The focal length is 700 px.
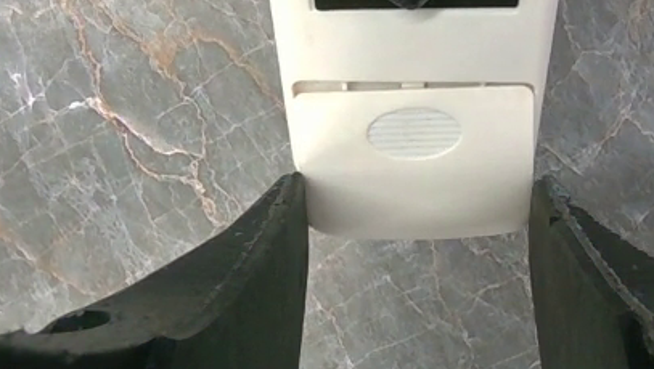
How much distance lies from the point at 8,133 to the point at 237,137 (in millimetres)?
74

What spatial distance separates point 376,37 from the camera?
125mm

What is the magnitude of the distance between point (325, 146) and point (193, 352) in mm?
75

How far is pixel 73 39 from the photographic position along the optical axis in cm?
23.3

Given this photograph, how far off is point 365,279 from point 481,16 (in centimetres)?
13.1

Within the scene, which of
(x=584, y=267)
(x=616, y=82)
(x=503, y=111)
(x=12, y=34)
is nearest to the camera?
(x=584, y=267)

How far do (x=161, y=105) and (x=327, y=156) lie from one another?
10.5cm

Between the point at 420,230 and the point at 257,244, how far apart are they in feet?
0.18

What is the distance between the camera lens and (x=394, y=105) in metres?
0.14

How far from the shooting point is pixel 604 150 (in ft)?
0.71

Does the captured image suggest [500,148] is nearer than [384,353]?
Yes

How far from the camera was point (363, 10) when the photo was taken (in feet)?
0.40

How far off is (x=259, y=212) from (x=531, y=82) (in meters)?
0.06

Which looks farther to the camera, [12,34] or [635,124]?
[12,34]

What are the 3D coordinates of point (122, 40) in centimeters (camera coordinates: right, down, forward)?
(-6.5, -4.7, 23.1)

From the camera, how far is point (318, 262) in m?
0.24

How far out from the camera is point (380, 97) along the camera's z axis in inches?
5.30

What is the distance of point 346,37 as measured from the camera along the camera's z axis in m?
0.13

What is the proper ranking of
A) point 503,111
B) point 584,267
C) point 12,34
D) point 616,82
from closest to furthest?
point 584,267 < point 503,111 < point 616,82 < point 12,34

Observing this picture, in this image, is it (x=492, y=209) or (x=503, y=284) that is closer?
(x=492, y=209)

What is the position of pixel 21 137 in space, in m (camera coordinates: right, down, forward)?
(-0.098, -0.016, 0.241)

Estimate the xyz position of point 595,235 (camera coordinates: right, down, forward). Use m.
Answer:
(0.041, 0.008, 0.104)

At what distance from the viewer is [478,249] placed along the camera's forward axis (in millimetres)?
228
